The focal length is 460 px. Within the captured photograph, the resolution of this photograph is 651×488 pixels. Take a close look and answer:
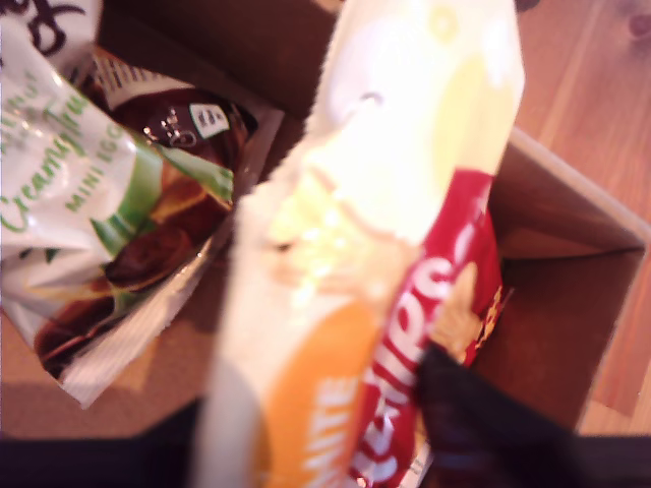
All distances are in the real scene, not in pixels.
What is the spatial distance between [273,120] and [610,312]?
12.9 cm

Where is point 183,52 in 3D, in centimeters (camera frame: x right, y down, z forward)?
(-5.4, -7.1, 16.7)

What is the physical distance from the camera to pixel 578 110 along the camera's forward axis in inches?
8.45

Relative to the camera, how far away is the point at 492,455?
7.9 cm

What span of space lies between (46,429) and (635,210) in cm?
25.6

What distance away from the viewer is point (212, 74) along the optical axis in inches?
6.66

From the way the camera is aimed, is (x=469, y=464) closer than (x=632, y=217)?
Yes

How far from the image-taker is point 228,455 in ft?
0.22

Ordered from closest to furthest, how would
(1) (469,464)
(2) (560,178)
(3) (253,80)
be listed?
(1) (469,464), (2) (560,178), (3) (253,80)

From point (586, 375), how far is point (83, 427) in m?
0.15

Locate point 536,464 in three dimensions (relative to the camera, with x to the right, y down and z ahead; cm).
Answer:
(2.9, 3.0, 6.5)

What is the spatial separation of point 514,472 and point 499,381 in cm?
9.3

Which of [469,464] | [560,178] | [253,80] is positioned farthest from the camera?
[253,80]

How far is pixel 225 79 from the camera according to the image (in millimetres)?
170

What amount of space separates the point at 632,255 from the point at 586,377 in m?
0.04

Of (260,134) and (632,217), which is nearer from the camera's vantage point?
(632,217)

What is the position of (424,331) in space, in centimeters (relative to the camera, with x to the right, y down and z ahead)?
(2.0, 1.7, 9.7)

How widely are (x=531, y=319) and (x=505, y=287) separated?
2.4cm

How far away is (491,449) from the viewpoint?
0.08 metres

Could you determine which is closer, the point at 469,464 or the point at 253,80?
the point at 469,464

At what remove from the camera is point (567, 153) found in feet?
0.69

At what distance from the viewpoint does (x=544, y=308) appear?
0.514ft

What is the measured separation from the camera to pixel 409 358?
9.9 cm
